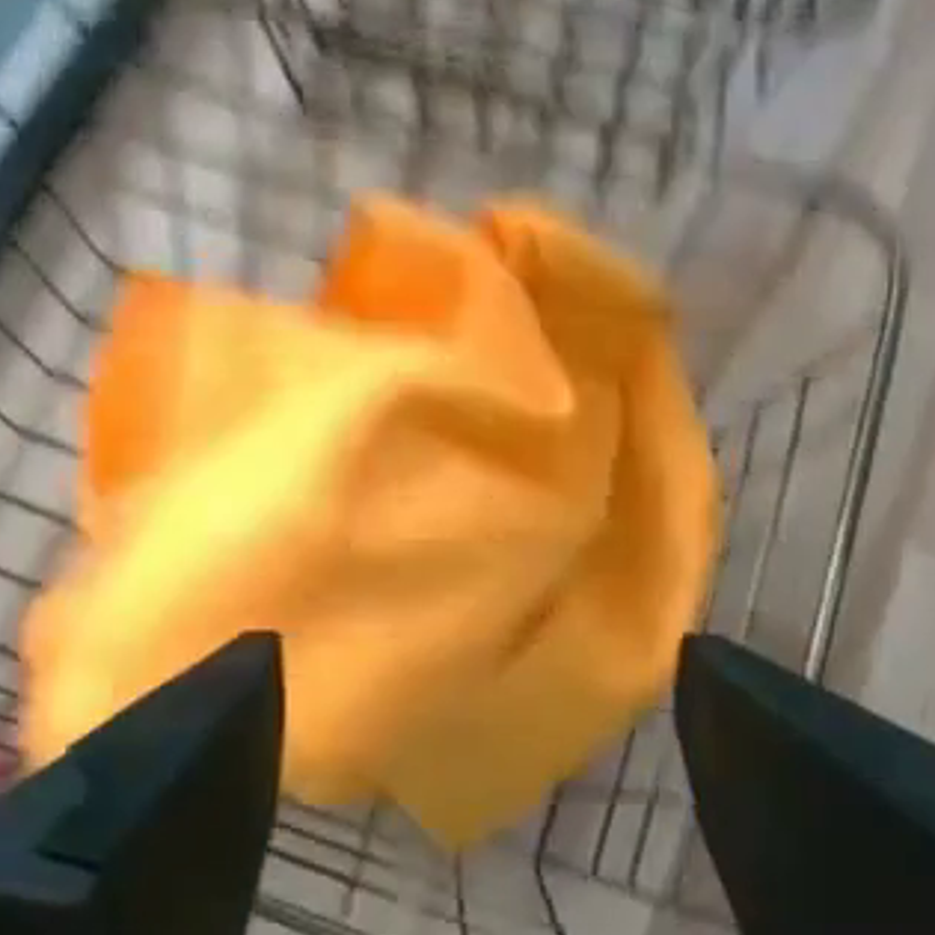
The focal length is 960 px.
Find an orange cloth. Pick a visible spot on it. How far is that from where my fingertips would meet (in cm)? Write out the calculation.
Where the fingertips would meet: at (494, 683), depth ≈ 11.0 cm
Orange cloth: at (402, 464), depth ≈ 23.1 cm
Forward = object depth - fingertip depth = 23.1 - 11.0 = 12.1 cm
Right of the fingertips ≈ -1.1 cm
Down from the fingertips ≈ -3.1 cm
Total distance = sqrt(forward^2 + right^2 + down^2) = sqrt(12.1^2 + (-1.1)^2 + (-3.1)^2) = 12.5 cm
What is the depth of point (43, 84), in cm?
38.3
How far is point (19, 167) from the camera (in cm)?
37.9
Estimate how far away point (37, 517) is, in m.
0.349
